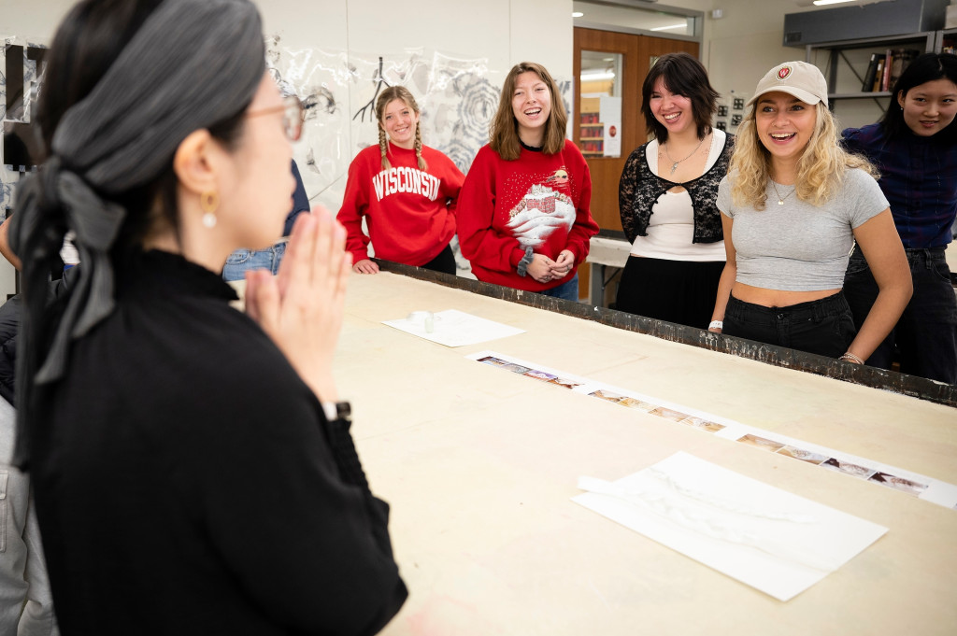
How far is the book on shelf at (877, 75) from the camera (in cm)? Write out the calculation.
Opposite edges: (884, 54), (872, 91)
Real span ≈ 30.7 cm
Span in the image = √((884 − 872)² + (91 − 54)²) = 39 px
Focal length ≈ 740 px
Distance from the camera = focal length × real span ÷ span in the image = 740 × 30.7 ÷ 39 = 582.5 cm
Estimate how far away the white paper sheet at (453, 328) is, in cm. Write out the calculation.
Opposite edges: (384, 321), (523, 331)
Real span ≈ 38.9 cm
Span in the image = √((523 − 384)² + (331 − 321)²) = 139 px
Distance from the camera = focal length × real span ÷ span in the image = 740 × 38.9 ÷ 139 = 207.1 cm
